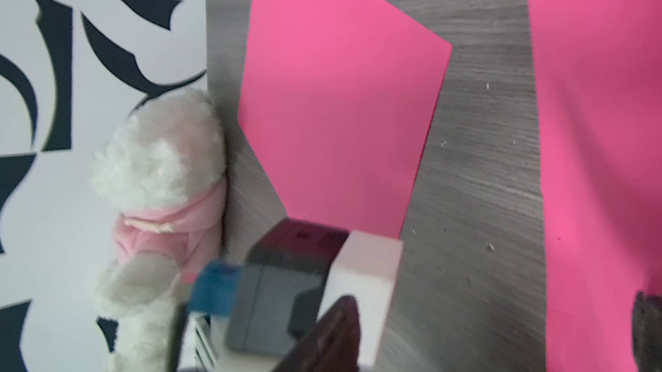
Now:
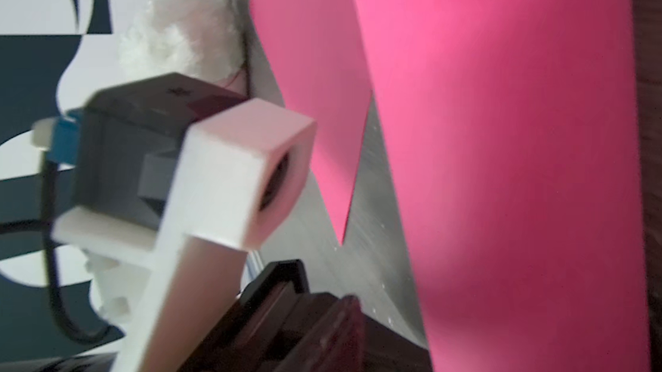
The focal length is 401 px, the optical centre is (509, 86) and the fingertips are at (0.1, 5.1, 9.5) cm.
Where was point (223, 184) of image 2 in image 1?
[360, 309]
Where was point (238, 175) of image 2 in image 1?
[372, 300]
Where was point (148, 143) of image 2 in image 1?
[298, 284]
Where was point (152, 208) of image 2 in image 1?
[295, 340]
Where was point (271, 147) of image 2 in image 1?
[393, 272]
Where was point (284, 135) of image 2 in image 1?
[395, 259]
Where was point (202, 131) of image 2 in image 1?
[341, 267]
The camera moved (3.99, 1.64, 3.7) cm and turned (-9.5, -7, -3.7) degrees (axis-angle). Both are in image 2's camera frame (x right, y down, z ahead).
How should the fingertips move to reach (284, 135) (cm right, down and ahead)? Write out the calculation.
In image 1: (395, 259)
Lens distortion: small
Corrected for the turn = (395, 259) rotated by (9.5, 7, 3.7) degrees = (443, 176)
Parallax in x = 443 - 284 = 159 px
Pixels from centre = 443 - 509 = -66 px
Depth = (focal length * move right - pixels from centre * move ahead) / parallax = (401 * 3.99 - (-66) * 3.7) / 159 = (1599.99 - (-244.2)) / 159 = 1844.19 / 159 = 11.6 cm
Right of the camera = (x - centre x) * depth / focal length = (284 - 509) * 11.6 / 401 = -6.5 cm
Down from the camera = (y - centre y) * depth / focal length = (135 - 86) * 11.6 / 401 = 1.4 cm
From the fingertips = (right, down, depth) - fingertips = (-6.5, 1.4, 11.6) - (0.1, 5.1, 9.5) = (-6.6, -3.7, 2.1) cm
Would closing now pinch that exact spot? no
